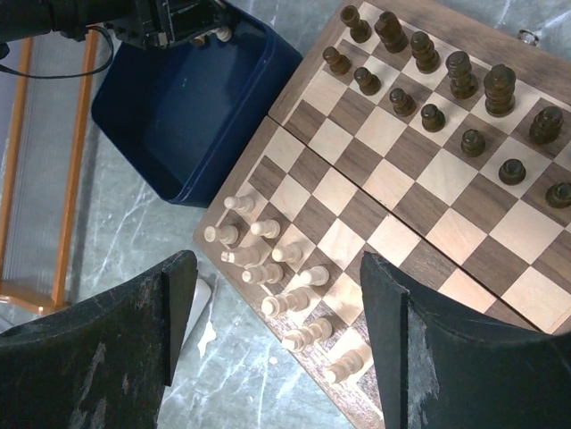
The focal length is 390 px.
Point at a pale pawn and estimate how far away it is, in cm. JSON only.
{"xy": [315, 332], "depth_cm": 29.0}
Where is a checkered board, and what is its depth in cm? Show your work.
Pixel: (517, 243)
Edge pixels: (418, 233), (530, 86)
Size in pixels = √((530 - 418)² + (233 - 86)²) = 185 px
Real size ≈ 12.1 cm
Depth = focal length · real size / size in pixels = 390 · 12.1 / 185 = 25.5 cm
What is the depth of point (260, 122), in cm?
35.9
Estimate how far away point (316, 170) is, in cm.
32.3
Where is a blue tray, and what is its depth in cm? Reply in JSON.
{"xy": [186, 96], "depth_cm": 43.9}
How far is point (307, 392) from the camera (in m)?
0.340
